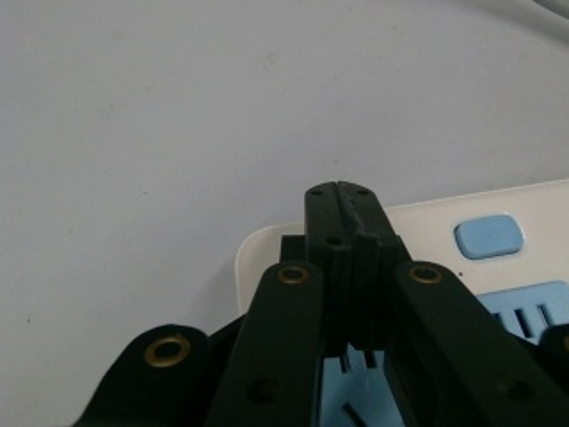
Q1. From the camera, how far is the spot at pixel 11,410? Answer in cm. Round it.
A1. 13 cm

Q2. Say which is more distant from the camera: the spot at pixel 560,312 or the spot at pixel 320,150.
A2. the spot at pixel 320,150

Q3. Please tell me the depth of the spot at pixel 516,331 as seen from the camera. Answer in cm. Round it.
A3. 10 cm

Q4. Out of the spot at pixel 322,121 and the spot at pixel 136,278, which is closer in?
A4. the spot at pixel 136,278

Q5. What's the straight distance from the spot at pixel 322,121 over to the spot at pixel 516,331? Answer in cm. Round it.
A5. 11 cm

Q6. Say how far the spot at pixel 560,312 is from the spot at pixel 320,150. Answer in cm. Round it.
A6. 10 cm

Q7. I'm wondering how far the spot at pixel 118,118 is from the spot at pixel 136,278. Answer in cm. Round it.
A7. 8 cm

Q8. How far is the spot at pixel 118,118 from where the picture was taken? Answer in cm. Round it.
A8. 18 cm

